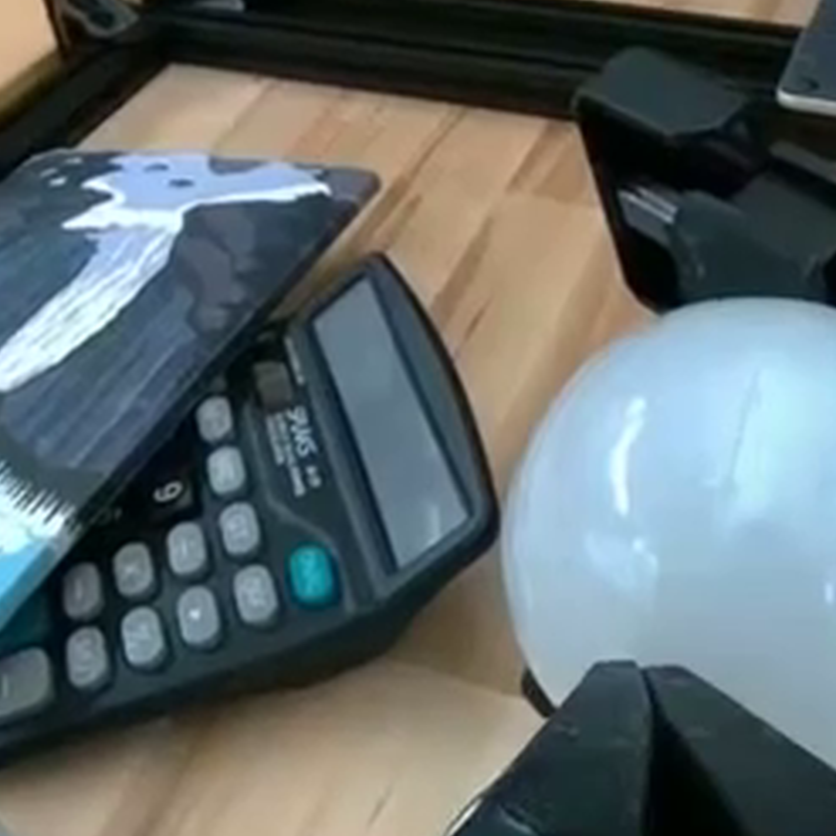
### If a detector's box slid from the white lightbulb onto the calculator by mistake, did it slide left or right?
Left

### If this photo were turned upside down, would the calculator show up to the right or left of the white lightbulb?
Right

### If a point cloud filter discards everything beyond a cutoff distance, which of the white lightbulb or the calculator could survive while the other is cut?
The white lightbulb

